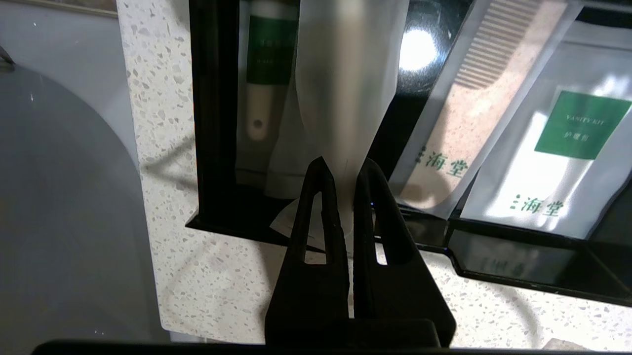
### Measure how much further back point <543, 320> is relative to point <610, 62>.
roughly 0.094 metres

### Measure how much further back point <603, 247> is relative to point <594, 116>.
roughly 0.024 metres

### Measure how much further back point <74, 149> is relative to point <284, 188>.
roughly 0.678 metres

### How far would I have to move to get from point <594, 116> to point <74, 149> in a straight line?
roughly 1.039 metres

